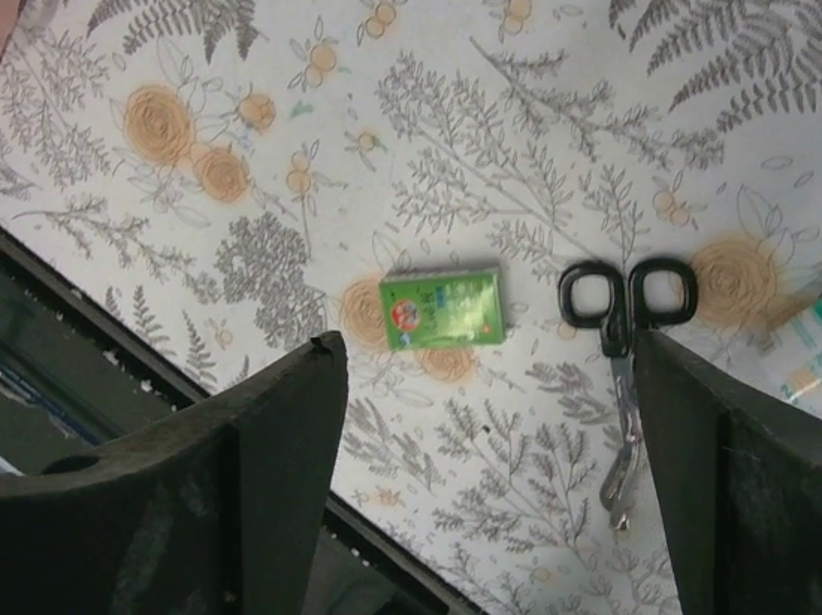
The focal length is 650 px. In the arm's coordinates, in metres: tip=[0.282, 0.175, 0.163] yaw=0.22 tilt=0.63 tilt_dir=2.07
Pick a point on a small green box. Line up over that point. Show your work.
Small green box: pixel (441, 305)
Where the gripper would land: (563, 213)
Offset right in the image ≈ -0.055 m
Offset up in the image ≈ -0.042 m
Image right, in the arm's axes = (cos(yaw), sin(yaw)) = (cos(0.22), sin(0.22)) = (0.976, 0.218)
Image up, in the arm's axes = (-sin(yaw), cos(yaw)) = (-0.218, 0.976)
Move = offset right × image right + offset up × image up = -0.055 × (0.976, 0.218) + (-0.042) × (-0.218, 0.976) = (-0.045, -0.053) m
Target = tip + move = (0.282, 0.175) + (-0.045, -0.053) = (0.237, 0.122) m
Length of the move = √((-0.045)² + (-0.053)²) = 0.070 m
Lined up before moving (within 0.02 m)? 0.070 ≥ 0.02, so no
